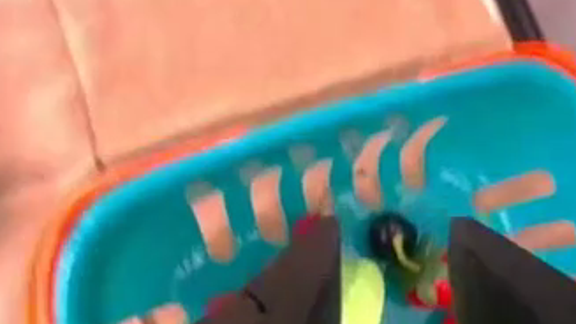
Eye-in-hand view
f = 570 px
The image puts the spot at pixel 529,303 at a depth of 6.8 cm.
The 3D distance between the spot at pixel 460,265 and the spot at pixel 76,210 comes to 14.0 cm.
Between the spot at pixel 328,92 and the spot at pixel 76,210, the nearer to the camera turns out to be the spot at pixel 76,210.
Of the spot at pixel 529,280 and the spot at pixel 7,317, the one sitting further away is the spot at pixel 7,317.
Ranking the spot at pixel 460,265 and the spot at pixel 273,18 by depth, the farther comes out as the spot at pixel 273,18.
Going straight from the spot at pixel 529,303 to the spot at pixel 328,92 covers 24.5 cm.
